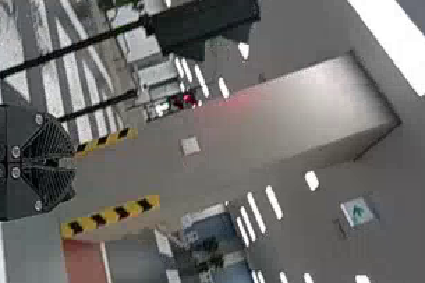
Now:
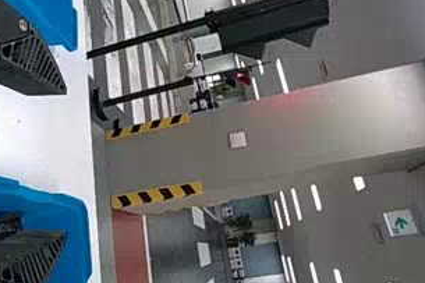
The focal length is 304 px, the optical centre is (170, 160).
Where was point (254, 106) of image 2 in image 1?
[200, 110]
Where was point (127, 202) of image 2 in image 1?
[79, 229]
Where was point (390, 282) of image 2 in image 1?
[358, 274]
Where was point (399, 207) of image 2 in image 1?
[352, 196]
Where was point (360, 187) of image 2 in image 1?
[314, 186]
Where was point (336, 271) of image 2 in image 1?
[306, 275]
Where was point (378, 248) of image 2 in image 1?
[341, 243]
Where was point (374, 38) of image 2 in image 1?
[302, 42]
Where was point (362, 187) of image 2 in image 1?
[317, 185]
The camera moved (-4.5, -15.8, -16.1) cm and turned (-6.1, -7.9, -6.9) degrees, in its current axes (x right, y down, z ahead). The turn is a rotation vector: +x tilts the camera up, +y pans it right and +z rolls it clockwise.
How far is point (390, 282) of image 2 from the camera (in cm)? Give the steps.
In image 1: (358, 274)
Lens distortion: small
Without the rotation = (358, 274) rotated by (6.1, 7.9, 6.9) degrees = (398, 273)
Parallax in y = 273 - 282 = -9 px, too small to triangulate
Estimated depth: about 368.0 cm
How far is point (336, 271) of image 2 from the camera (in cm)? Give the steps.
In image 1: (306, 275)
Lens distortion: small
Without the rotation = (306, 275) rotated by (6.1, 7.9, 6.9) degrees = (340, 264)
Parallax in y = 264 - 271 = -7 px, too small to triangulate
Estimated depth: about 584.3 cm
